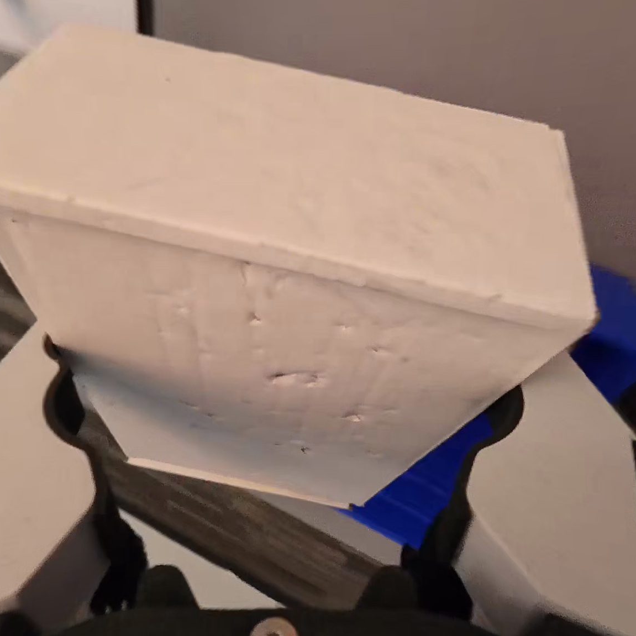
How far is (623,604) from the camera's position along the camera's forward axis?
59 millimetres

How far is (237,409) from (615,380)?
0.759 feet

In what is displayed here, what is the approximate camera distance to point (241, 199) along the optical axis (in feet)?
0.23

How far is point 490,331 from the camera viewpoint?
0.251ft

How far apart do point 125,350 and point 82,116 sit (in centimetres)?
4.9

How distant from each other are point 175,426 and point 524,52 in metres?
0.24

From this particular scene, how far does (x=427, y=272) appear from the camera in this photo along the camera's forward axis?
0.226 ft

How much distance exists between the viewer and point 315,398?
10.8 centimetres

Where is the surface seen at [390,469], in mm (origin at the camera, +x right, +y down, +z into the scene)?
(22, 50, 144)

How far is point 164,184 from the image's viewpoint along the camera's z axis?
6.9cm

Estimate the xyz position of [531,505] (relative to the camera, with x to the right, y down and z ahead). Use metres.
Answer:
(0.033, 0.030, 0.071)

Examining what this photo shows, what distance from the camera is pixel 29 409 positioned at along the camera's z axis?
0.08 m

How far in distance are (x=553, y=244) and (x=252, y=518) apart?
7.536 ft

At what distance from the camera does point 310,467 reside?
0.504 feet

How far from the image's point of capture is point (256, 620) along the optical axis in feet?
0.17

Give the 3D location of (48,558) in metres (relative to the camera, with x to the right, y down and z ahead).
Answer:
(-0.038, 0.034, 0.058)

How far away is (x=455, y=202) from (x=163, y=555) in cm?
291.1

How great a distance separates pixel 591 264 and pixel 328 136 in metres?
0.25
